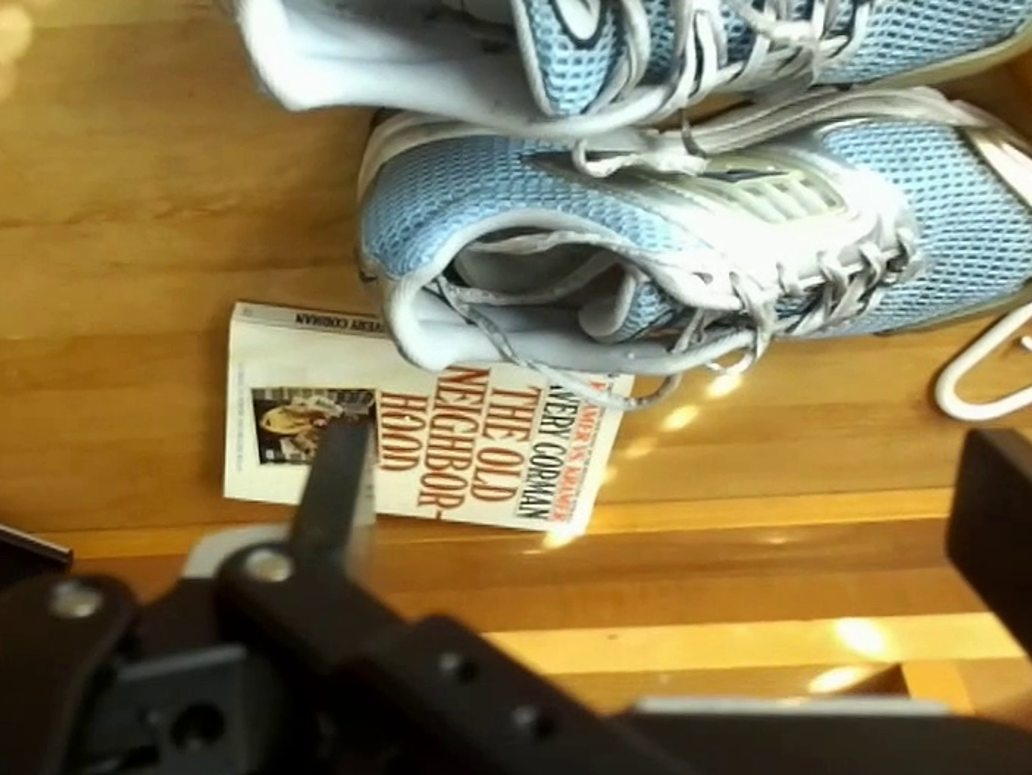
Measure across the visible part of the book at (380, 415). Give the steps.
Actual size ≈ 17.7 cm
Edge pixels: (228, 399), (614, 440)
Size in the image = √((614 - 228)² + (440 - 399)²) = 388 px
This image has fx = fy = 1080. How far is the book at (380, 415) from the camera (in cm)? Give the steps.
Distance = focal length × actual size / size in the image = 1080 × 17.7 / 388 = 49.3 cm
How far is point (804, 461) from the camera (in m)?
0.532
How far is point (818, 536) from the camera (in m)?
0.541
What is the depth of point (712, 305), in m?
0.332
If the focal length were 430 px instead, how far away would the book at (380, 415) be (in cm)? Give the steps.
Distance = focal length × actual size / size in the image = 430 × 17.7 / 388 = 19.6 cm
